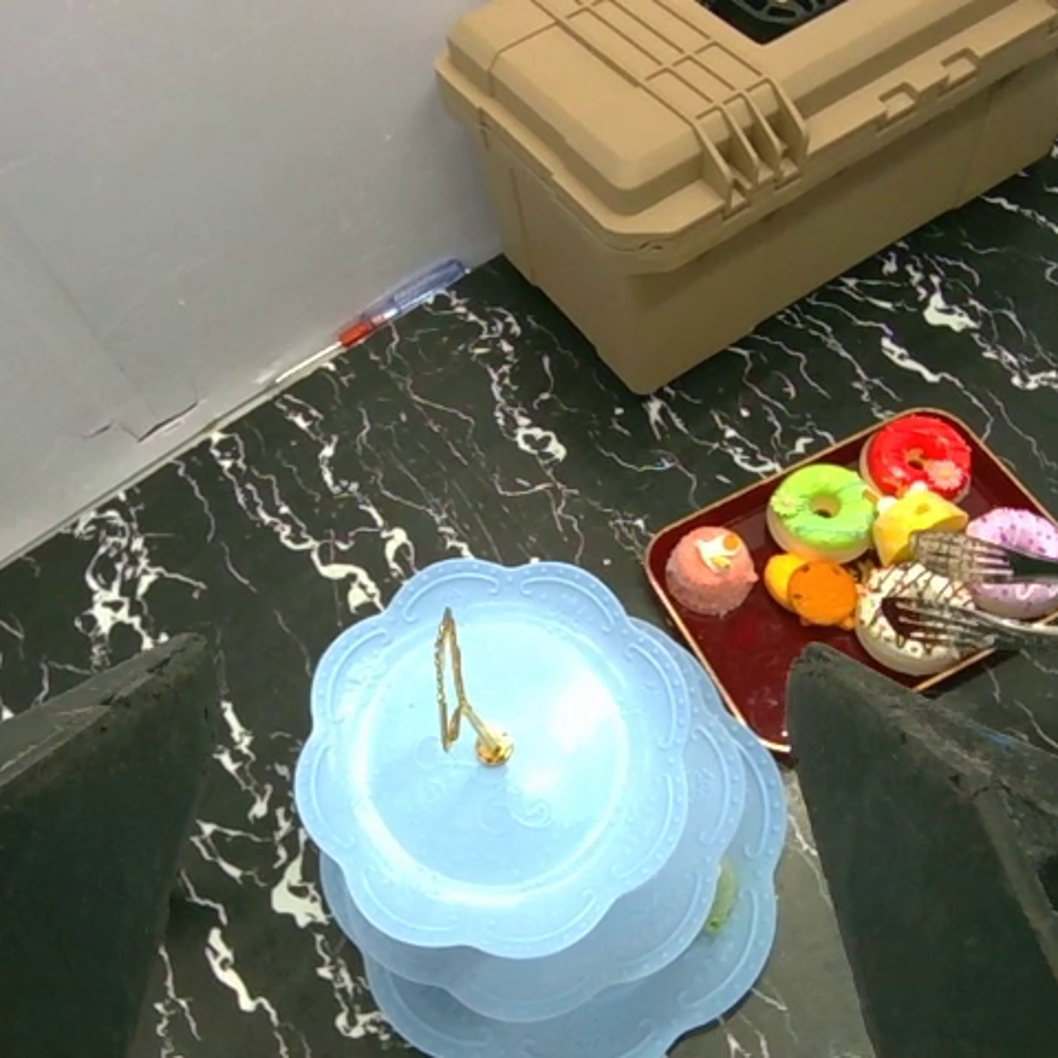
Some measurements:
Query: Which side of the frame should the arm head for if it wants to avoid the dark red tray at (748, 644): left or right?
Result: left
Query: Relative to the dark red tray at (748, 644), is steering to the left a move away from or toward it?
Result: away from
Query: For the green donut at (821, 501) to come late in a sideways sweep across the picture, which side should the sweep start on, right or left?
Result: left
